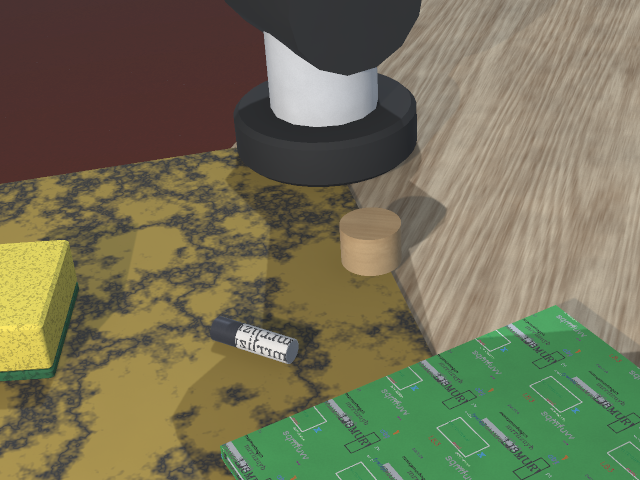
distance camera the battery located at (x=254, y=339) approx. 22.7 inches
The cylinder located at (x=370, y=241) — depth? approx. 24.8 inches
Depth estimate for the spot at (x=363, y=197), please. approx. 28.7 inches
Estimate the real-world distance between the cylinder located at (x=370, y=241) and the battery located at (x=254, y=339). approx. 3.9 inches
